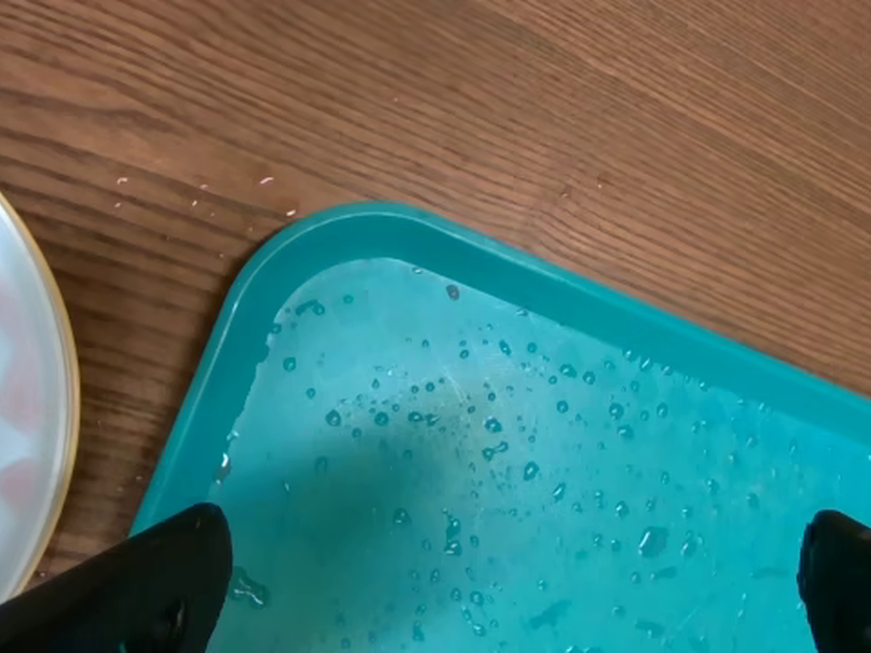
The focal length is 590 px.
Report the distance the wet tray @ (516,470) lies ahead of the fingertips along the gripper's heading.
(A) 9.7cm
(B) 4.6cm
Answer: A
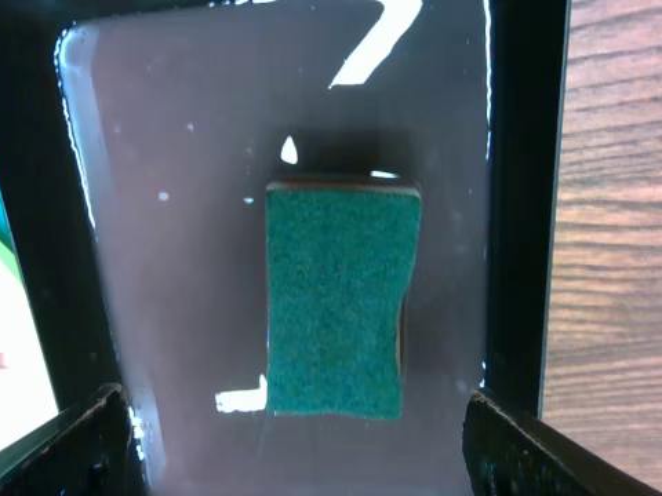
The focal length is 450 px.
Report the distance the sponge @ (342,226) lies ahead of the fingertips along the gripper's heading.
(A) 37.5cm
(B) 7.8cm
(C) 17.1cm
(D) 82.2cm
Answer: B
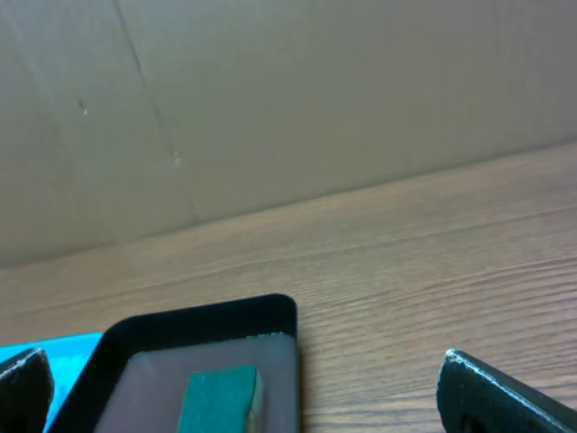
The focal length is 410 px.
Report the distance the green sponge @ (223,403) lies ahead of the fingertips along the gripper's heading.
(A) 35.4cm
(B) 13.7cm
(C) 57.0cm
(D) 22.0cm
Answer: B
